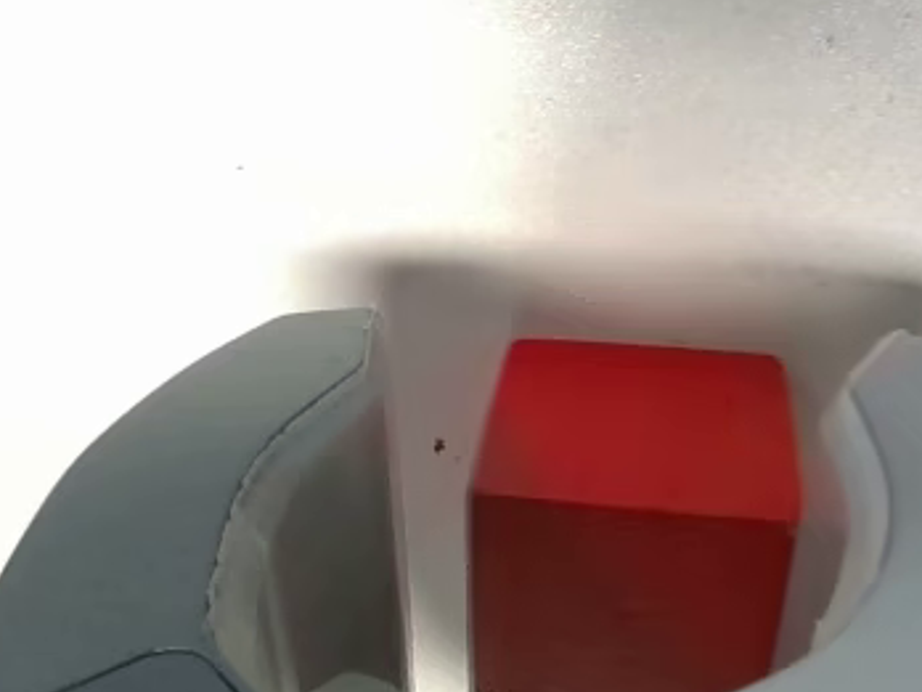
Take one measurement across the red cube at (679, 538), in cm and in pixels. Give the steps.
Physical size ≈ 3.7 cm
Opposite edges: (471, 526), (793, 546)
Apparent size = √((793 - 471)² + (546 - 526)²) = 323 px
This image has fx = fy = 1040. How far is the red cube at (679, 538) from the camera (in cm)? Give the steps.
Distance from the camera = focal length · physical size / apparent size = 1040 · 3.7 / 323 = 11.9 cm
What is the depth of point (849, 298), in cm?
14.4
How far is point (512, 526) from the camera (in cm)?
12.6
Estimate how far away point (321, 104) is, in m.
0.148
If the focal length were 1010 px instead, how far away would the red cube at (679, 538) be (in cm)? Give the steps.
Distance from the camera = focal length · physical size / apparent size = 1010 · 3.7 / 323 = 11.6 cm
